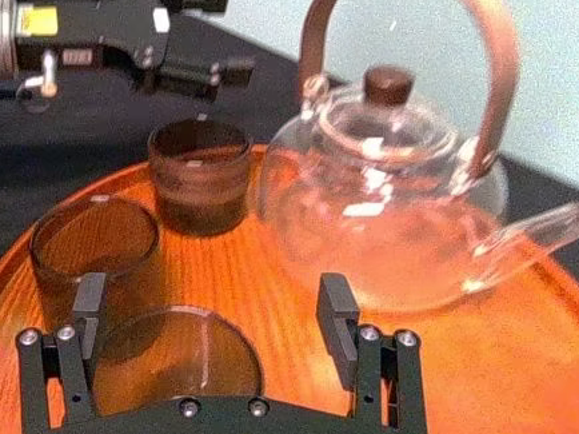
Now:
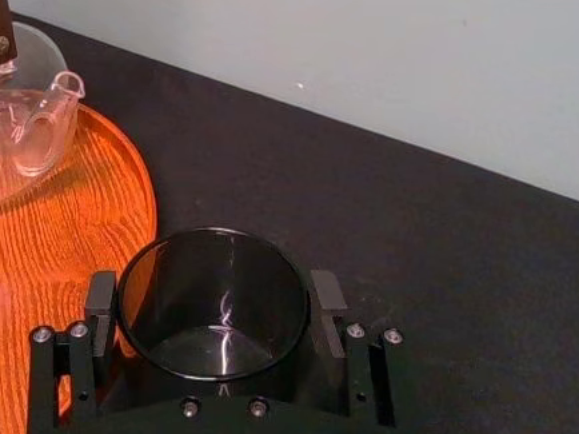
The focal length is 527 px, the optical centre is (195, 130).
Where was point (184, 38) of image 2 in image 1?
[565, 145]
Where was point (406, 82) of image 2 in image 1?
out of view
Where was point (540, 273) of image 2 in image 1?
out of view
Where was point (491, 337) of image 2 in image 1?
out of view
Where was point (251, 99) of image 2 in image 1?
out of view
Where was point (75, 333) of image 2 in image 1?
on the gripper
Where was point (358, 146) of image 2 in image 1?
out of view
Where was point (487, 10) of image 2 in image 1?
out of view
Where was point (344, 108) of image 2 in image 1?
out of view
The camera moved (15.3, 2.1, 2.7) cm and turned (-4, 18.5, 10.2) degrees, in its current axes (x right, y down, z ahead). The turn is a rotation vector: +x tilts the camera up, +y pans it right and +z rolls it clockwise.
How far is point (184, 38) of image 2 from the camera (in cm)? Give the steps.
In image 1: (565, 145)
Lens distortion: small
Without the rotation = (565, 145) rotated by (4, -18.5, -10.2) degrees = (348, 66)
Disparity in x = 348 - 184 = 164 px
Pixels from centre = 348 - 195 = 153 px
Depth = (focal length * move right - pixels from centre * move ahead) / disparity = (527 * 15.3 - 153 * 2.7) / 164 = (8063.1 - 413.1) / 164 = 7650 / 164 = 46.6 cm
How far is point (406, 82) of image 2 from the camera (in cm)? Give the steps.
In image 1: out of view, so can't triangulate
Estimated depth ~ 34.8 cm
